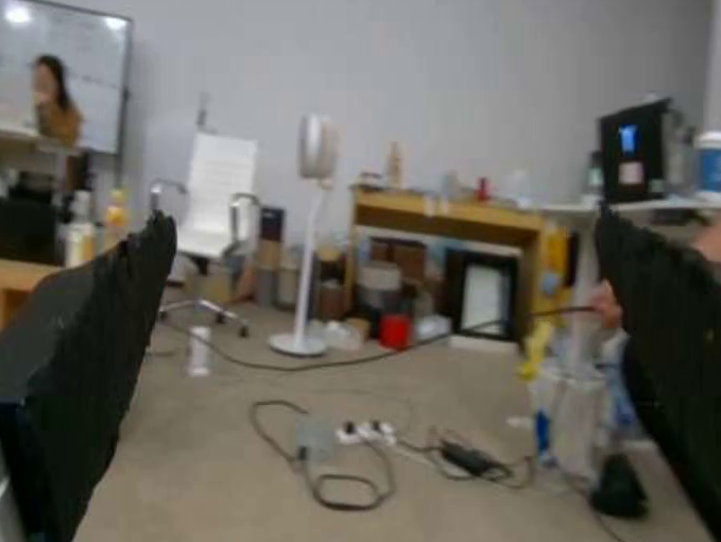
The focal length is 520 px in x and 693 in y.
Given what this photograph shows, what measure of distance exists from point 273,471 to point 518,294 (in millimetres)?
2649

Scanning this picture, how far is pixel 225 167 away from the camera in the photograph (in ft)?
10.307

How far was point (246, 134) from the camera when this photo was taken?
4394mm

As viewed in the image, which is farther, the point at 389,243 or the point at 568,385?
the point at 389,243

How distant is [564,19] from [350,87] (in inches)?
79.48

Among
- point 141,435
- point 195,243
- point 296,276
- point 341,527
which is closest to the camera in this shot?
point 341,527

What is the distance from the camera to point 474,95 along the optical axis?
181.34 inches

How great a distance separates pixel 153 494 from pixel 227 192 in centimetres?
189.8

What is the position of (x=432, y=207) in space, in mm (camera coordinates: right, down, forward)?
(508, -338, 3620)

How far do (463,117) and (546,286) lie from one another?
1.319m

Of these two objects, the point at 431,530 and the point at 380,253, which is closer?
the point at 431,530

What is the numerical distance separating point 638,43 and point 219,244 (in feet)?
13.632

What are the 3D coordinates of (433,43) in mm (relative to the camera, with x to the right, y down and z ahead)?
(656, -1527, 4537)

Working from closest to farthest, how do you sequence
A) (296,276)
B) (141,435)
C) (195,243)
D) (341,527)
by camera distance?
(341,527) < (141,435) < (195,243) < (296,276)

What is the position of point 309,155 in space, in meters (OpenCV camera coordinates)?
(-0.272, -0.469, 2.757)

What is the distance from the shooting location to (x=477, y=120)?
15.161ft

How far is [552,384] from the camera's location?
72.92 inches

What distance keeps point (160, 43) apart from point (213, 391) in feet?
9.856

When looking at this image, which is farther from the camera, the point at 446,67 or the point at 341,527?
the point at 446,67

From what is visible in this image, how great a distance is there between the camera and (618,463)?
1705 millimetres

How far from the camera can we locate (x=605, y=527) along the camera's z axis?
1.569 metres

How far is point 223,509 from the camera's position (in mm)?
1378

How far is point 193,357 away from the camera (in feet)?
7.554
